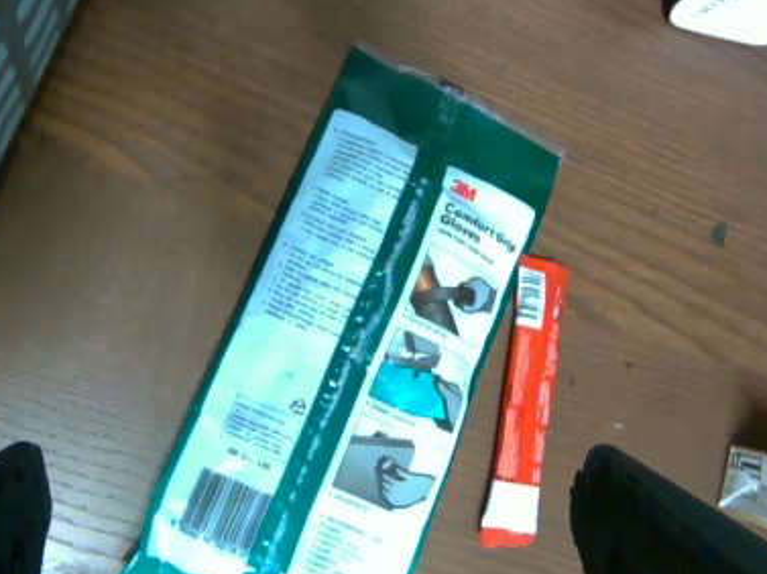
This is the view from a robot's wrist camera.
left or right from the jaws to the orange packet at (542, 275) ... right
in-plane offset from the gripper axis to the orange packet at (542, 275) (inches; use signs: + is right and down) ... 5.3, 4.2
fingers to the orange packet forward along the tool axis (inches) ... 10.1
